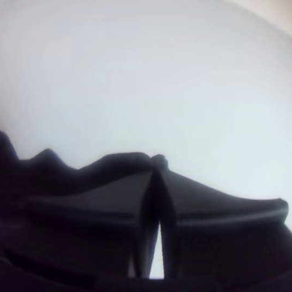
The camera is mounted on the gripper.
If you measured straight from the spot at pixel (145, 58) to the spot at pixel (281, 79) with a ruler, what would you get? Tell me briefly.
About 522 millimetres apart.

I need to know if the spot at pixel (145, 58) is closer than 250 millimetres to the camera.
No

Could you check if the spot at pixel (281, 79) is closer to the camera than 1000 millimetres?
Yes

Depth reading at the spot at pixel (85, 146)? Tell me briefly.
About 518 millimetres from the camera.

